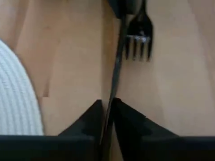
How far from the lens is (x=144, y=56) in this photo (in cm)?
9.6

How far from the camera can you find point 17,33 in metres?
0.108

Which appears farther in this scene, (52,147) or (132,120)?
(132,120)

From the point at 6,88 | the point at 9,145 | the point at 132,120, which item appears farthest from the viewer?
the point at 6,88

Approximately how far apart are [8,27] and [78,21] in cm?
5.8

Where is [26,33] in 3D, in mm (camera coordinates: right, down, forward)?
(-63, -37, 108)

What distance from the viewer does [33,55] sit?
3.95 inches

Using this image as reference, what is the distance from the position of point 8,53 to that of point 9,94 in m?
0.032

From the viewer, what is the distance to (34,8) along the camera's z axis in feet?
0.382

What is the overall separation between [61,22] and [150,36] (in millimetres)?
67

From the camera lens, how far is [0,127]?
0.082 metres

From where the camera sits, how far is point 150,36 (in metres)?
0.097

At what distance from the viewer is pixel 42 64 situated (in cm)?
9.8

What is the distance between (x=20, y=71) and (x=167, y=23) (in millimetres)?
107

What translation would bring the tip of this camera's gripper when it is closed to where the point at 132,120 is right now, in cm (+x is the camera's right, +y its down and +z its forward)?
(1.1, -0.1, -4.0)

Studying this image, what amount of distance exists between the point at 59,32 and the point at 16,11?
0.158 feet

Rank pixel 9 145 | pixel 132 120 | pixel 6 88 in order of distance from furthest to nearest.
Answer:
pixel 6 88, pixel 132 120, pixel 9 145

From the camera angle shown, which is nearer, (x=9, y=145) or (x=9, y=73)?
(x=9, y=145)

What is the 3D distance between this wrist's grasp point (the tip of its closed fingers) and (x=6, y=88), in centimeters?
7.2

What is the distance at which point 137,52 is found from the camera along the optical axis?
9.6 centimetres

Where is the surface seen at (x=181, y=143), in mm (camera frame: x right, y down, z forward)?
(18, 16, 38)

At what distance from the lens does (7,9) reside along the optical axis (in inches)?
4.63

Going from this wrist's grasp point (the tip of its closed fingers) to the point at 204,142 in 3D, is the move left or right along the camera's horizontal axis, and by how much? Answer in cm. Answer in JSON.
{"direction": "right", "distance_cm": 2.3}

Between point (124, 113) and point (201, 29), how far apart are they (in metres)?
0.078

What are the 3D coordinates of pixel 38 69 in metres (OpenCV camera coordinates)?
(-0.047, -0.008, 0.096)

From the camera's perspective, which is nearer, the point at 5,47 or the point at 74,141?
the point at 74,141
